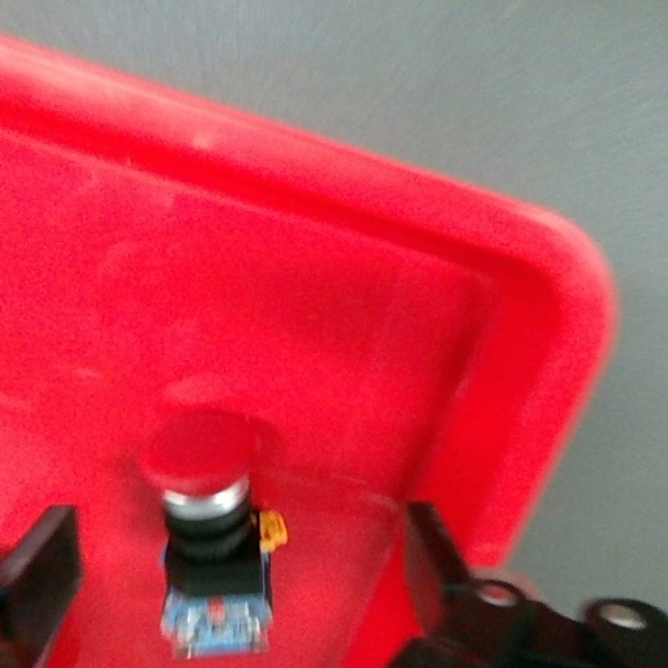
| the red-capped button left or right of hand | Left |
| claw alignment to the red tray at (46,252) | Left: 6.2 centimeters / up: 8.0 centimeters |
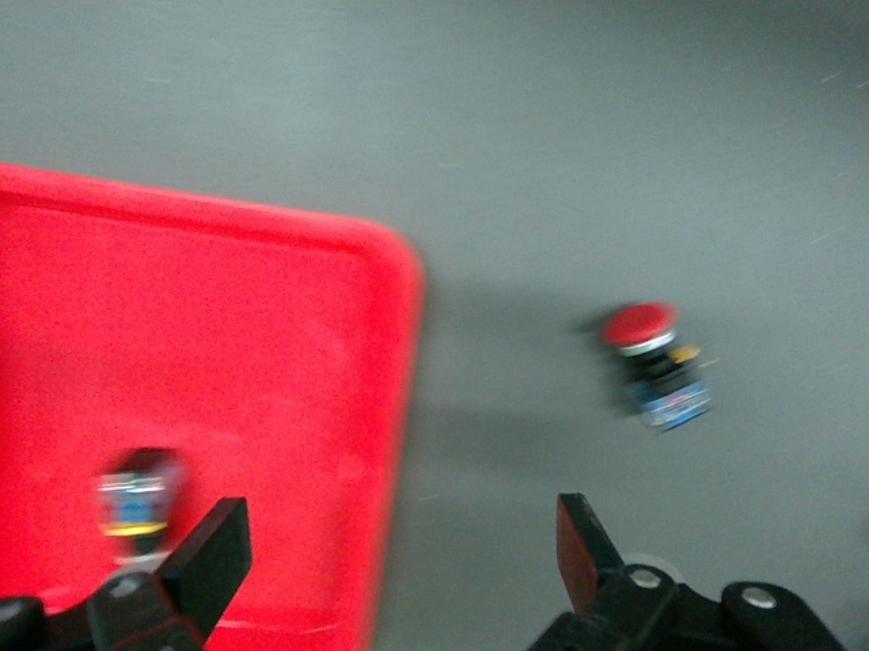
| the red-capped button left or right of hand | Right |
| claw alignment to the red tray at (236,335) | Left: 11.5 centimeters / up: 4.5 centimeters |
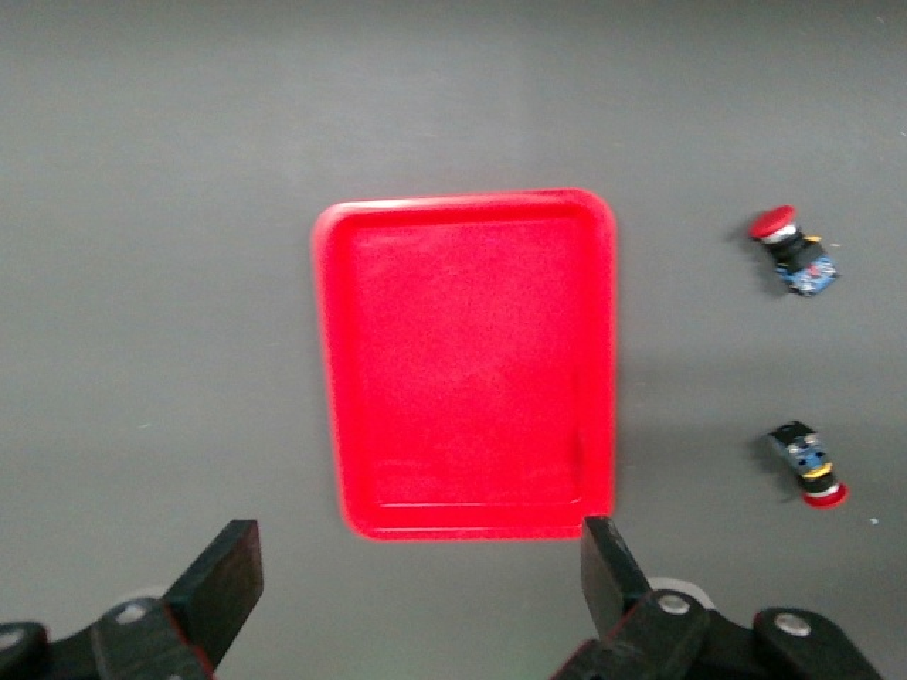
| the red tray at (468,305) left or right of hand | Right |
